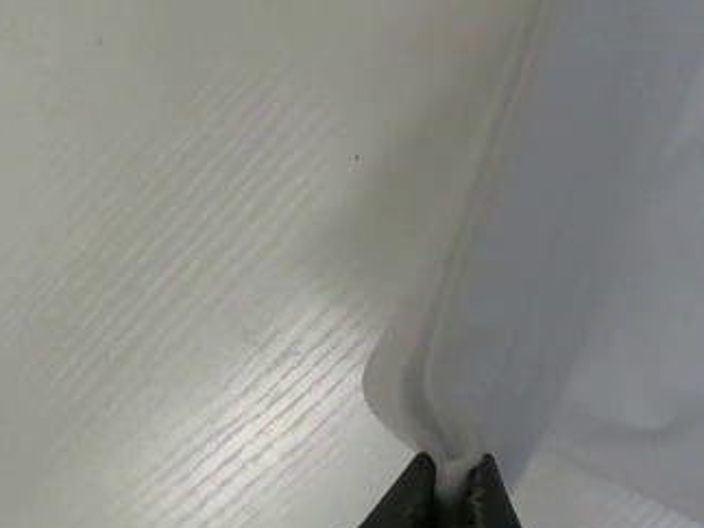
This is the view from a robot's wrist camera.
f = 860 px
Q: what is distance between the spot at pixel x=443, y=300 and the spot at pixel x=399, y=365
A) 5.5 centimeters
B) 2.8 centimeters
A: B
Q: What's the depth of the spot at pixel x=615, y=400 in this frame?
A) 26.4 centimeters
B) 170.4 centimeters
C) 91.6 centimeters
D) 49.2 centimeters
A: A
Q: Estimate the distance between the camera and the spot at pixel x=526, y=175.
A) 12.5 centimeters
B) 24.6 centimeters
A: B
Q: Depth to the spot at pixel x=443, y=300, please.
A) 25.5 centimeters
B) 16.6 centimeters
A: A
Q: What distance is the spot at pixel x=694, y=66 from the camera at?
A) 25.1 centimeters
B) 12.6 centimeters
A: A
